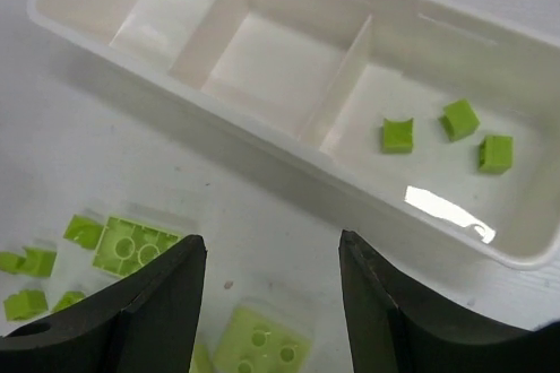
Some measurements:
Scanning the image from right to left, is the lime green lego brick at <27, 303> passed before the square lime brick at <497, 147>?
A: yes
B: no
B
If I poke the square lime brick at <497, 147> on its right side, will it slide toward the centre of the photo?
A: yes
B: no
A
